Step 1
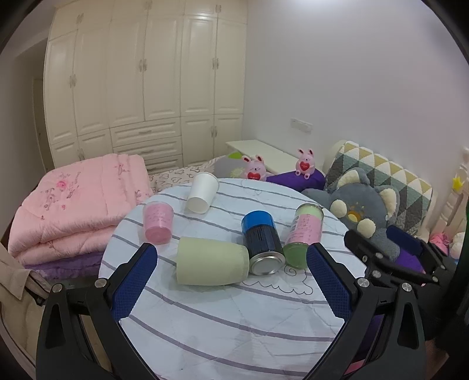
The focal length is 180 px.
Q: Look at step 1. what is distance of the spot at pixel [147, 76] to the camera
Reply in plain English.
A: I'd say 139.5 cm.
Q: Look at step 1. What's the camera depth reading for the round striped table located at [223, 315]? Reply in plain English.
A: 21.4 cm, roughly.
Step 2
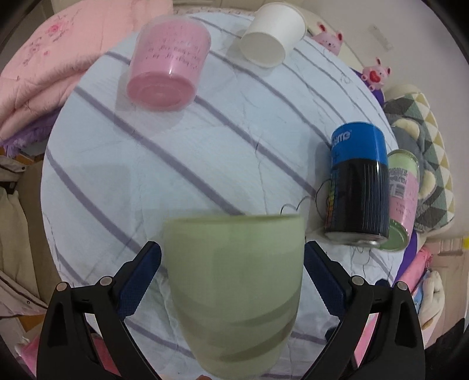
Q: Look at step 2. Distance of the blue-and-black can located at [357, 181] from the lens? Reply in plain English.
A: I'd estimate 12.0 cm.
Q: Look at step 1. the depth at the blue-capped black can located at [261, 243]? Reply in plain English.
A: Somewhere near 27.2 cm.
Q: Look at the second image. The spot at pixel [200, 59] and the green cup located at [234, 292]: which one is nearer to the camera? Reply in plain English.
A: Looks like the green cup located at [234, 292].
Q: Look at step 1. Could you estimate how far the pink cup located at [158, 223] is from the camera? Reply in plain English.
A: Roughly 31.2 cm.
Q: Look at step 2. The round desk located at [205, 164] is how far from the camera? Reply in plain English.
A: 13.7 cm.
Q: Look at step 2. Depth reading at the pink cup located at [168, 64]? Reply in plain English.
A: 9.3 cm from the camera.
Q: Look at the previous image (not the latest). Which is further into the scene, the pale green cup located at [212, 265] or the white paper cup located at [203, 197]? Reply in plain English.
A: The white paper cup is further away.
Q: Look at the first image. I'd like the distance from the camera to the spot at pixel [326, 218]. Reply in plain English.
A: The camera is 41.7 cm from the spot at pixel [326, 218].
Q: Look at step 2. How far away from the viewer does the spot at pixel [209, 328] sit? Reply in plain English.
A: Its depth is about 7.1 cm.
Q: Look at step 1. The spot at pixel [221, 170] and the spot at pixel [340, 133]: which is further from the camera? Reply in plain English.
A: Looks like the spot at pixel [221, 170].
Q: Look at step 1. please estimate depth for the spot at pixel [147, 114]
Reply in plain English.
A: About 159.6 cm from the camera.
